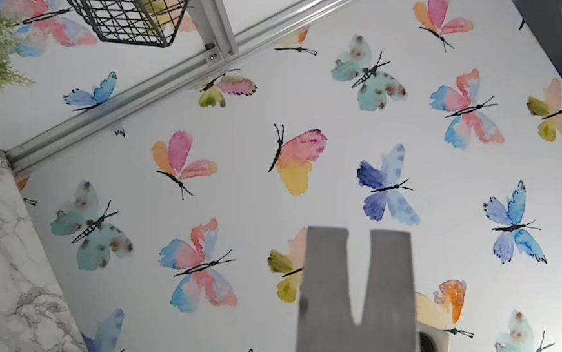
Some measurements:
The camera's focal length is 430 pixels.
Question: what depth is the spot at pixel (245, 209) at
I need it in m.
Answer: roughly 0.765 metres

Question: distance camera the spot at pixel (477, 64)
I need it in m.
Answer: roughly 0.773 metres

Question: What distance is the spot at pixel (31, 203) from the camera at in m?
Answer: roughly 0.798 metres

